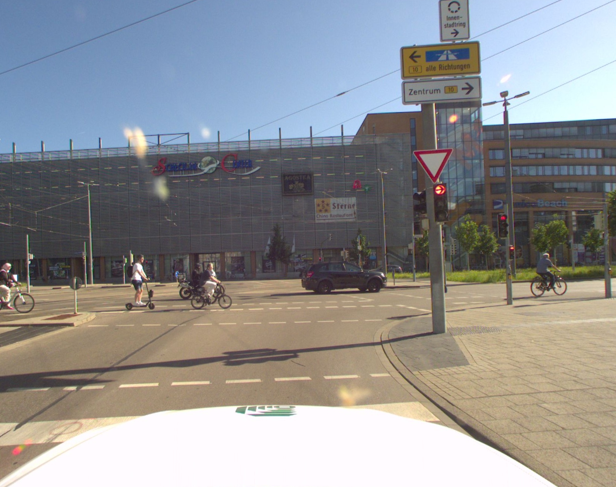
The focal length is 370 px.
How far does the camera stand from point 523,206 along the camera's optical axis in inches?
2861

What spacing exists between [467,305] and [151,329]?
35.3 feet

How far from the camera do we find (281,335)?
8123 millimetres

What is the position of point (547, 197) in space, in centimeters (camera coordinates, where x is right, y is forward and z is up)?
(4276, 7370, 804)

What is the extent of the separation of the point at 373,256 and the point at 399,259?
175 inches

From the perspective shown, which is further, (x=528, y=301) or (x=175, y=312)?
(x=528, y=301)

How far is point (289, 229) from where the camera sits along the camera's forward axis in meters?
62.9

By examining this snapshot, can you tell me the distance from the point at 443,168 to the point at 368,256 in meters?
56.2

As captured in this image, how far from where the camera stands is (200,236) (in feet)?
202

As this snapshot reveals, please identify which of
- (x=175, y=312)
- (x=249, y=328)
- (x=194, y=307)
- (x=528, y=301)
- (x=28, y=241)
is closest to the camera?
(x=249, y=328)

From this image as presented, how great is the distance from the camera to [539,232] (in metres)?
62.5

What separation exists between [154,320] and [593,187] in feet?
284

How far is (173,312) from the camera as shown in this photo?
11915 mm

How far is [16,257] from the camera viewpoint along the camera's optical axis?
5896 cm

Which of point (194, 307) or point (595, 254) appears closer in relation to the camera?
point (194, 307)

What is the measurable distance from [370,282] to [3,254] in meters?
69.3

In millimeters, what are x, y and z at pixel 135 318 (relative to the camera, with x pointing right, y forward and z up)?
(-5285, 10463, -2233)

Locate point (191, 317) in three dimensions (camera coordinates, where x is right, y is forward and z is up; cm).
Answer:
(-364, 1093, -227)

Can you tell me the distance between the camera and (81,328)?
869 cm

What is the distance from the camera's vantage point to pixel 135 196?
200 feet

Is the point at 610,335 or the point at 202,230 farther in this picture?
the point at 202,230

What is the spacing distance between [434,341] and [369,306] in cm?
652

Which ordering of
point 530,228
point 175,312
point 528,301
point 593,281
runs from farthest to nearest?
point 530,228 > point 593,281 > point 528,301 > point 175,312
